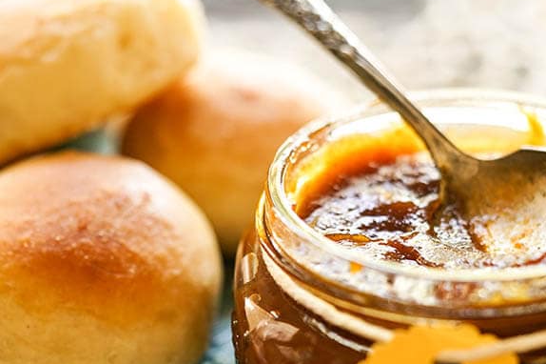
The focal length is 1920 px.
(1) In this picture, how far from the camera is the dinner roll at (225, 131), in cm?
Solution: Around 50.0 cm.
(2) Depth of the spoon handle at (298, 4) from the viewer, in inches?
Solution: Around 18.0 in.
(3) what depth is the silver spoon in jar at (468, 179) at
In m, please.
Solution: Around 0.430 m.
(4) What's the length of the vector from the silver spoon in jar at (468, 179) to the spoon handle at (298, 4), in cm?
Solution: Around 6.4 cm.
